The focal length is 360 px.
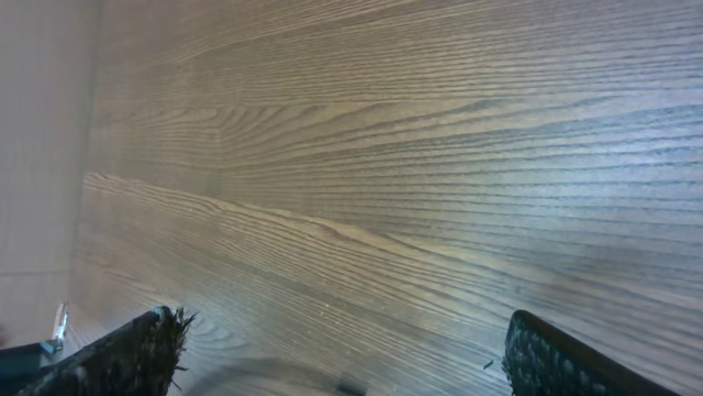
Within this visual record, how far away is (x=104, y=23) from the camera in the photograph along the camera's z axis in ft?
2.491

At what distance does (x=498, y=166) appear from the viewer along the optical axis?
274 millimetres

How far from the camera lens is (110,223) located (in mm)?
678

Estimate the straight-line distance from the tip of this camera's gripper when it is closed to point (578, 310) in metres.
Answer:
0.214

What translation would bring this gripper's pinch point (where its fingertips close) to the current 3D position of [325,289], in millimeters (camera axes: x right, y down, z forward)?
(-23, 60, 268)

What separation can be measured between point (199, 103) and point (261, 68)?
13.8 centimetres

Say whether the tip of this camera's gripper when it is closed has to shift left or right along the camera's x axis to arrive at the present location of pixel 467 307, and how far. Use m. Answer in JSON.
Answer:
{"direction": "right", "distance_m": 0.094}

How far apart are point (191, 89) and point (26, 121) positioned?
1.430 feet

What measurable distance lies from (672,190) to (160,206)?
0.610m

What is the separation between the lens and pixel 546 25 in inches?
10.25

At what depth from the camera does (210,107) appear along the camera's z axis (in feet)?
1.657

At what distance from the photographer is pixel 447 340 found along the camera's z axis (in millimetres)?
287

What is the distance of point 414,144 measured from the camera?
0.315 metres

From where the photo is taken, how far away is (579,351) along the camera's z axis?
7.1cm

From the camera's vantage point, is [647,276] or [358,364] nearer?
[647,276]

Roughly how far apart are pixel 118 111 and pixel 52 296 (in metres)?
0.432

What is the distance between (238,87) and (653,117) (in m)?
0.427

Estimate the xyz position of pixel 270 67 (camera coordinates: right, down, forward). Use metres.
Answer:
(-0.095, -0.157, 0.434)

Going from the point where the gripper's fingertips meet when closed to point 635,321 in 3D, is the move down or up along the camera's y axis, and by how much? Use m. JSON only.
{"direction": "down", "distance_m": 0.043}

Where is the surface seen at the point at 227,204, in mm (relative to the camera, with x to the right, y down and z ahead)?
(-158, 10, 466)

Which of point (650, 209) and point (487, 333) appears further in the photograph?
point (487, 333)

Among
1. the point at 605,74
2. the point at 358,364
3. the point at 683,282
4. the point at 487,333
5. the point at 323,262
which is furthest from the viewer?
the point at 323,262

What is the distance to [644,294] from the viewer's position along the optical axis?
21.8cm

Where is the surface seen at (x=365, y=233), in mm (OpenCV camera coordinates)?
(16, 36, 340)

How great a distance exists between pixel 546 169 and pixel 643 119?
2.44 inches

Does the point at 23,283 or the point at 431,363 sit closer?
the point at 431,363

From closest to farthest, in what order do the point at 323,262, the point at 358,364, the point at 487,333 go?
the point at 487,333 < the point at 358,364 < the point at 323,262
